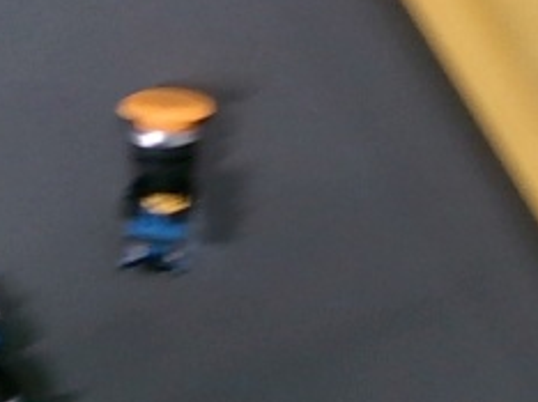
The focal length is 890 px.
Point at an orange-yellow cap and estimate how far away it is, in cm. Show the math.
Position in the image: (166, 106)
Opposite edges: (118, 110), (214, 110)
Span in pixels = 214 - 118 = 96 px
Actual span ≈ 4.3 cm
Depth = focal length × actual span / span in pixels = 890 × 4.3 / 96 = 39.9 cm
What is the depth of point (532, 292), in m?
0.419
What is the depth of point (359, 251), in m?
0.423
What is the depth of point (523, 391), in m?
0.433
